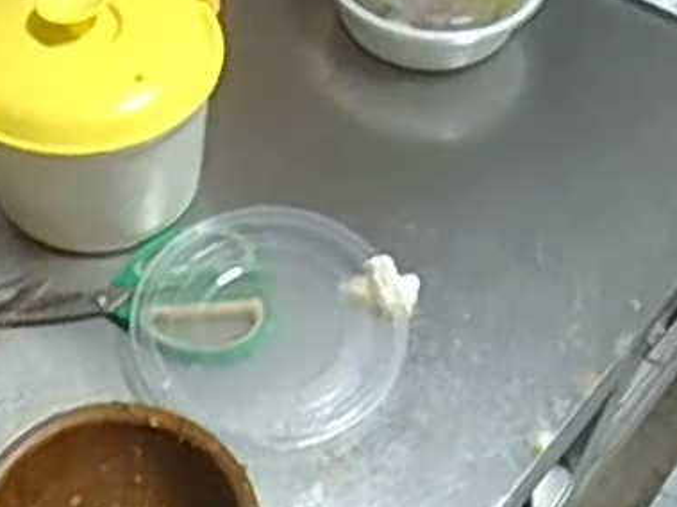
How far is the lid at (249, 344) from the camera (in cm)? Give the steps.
Edges: (128, 328), (408, 328)
Actual size ≈ 18.2 cm
Apparent size = 408 - 128 = 280 px
Focal length ≈ 1240 px
Distance from the camera = focal length * actual size / apparent size = 1240 * 18.2 / 280 = 80.6 cm
